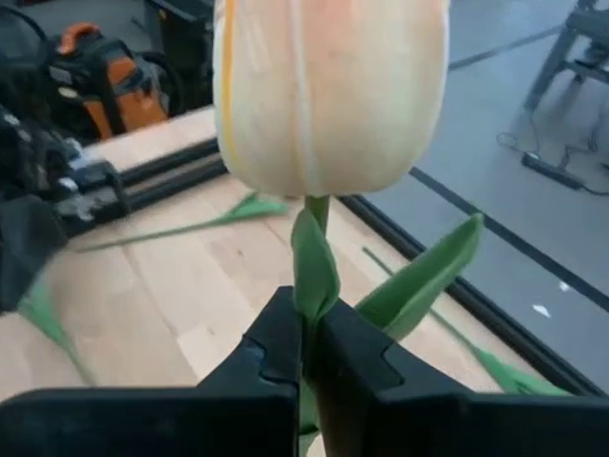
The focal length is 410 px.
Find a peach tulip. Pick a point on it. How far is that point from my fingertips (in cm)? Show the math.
Where the fingertips would meet: pixel (308, 300), depth ~ 10.9 cm
Peach tulip: pixel (331, 89), depth ~ 7.9 cm
Ahead = object depth - fingertip depth = 7.9 - 10.9 = -3.0 cm
Right of the fingertips ~ 0.2 cm
Down from the fingertips ~ -4.6 cm
Distance = sqrt(ahead**2 + right**2 + down**2) = sqrt((-3.0)**2 + 0.2**2 + (-4.6)**2) = 5.5 cm
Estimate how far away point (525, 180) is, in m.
1.989
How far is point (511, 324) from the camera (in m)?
0.455
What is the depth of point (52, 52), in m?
1.540
